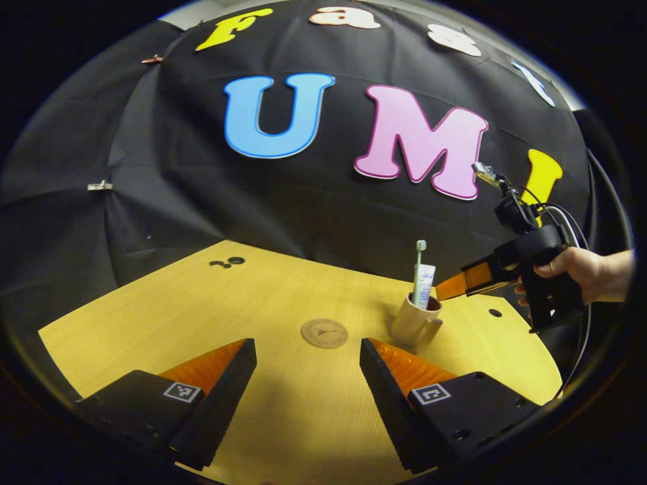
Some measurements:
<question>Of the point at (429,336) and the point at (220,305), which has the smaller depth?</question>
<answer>point at (429,336)</answer>
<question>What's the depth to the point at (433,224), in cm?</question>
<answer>57.0</answer>
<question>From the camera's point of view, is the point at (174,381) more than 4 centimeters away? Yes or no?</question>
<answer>yes</answer>
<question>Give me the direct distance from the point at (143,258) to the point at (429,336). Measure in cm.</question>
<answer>88.9</answer>
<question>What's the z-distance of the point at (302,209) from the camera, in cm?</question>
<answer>63.4</answer>
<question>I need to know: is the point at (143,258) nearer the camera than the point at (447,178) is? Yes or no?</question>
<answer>no</answer>
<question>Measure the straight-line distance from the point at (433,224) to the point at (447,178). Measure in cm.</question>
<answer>15.7</answer>
